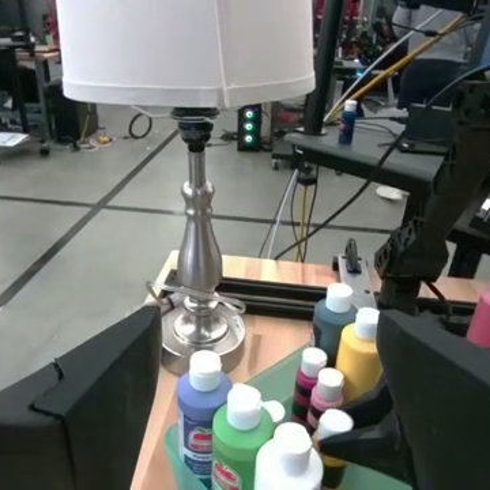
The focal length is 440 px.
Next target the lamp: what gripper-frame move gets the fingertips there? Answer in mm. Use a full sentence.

Seen from the gripper's frame, the fingertips reach the lamp by moving 37mm to the left, 80mm up and 279mm forward.

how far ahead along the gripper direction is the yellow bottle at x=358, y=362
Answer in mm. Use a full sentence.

In the gripper's forward direction, the gap from the tips to the yellow bottle at x=358, y=362 measures 287mm.

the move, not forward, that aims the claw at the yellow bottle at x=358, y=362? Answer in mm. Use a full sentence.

You point straight at the yellow bottle at x=358, y=362 after moving 119mm to the right and 207mm down.

